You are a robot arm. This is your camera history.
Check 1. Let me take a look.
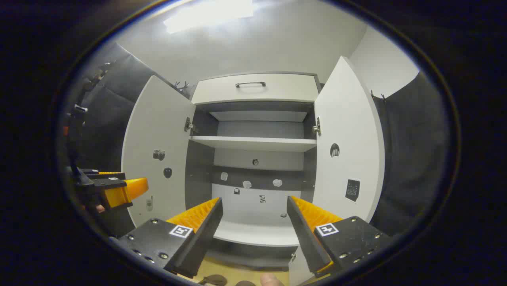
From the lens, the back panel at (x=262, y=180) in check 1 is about 24.9 inches away.
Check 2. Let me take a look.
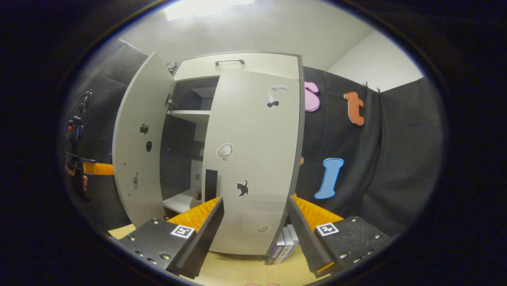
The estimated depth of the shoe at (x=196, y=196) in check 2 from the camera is 18.2 inches.
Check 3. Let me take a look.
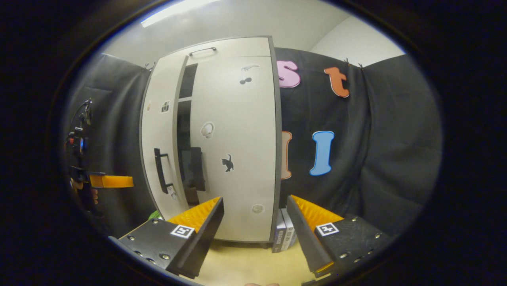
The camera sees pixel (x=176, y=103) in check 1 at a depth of 13.7 inches.
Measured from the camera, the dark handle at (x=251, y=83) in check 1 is 17.1 inches away.
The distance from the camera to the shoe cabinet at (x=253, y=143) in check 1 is 17.4 inches.
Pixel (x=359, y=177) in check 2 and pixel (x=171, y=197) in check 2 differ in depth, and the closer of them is pixel (x=171, y=197) in check 2.
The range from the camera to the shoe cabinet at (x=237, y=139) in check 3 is 13.6 inches.
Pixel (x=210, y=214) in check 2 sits 4.1 inches from the camera.
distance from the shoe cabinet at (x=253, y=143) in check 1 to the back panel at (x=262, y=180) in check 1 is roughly 11.4 inches
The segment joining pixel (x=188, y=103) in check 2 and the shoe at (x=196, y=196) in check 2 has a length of 19.5 inches.
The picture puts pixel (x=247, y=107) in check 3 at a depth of 13.3 inches.
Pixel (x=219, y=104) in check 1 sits 18.0 inches from the camera.
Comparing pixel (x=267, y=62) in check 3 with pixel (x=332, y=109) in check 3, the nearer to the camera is pixel (x=267, y=62) in check 3.
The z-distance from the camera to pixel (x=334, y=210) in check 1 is 7.9 inches.
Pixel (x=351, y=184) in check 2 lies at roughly 23.3 inches from the camera.
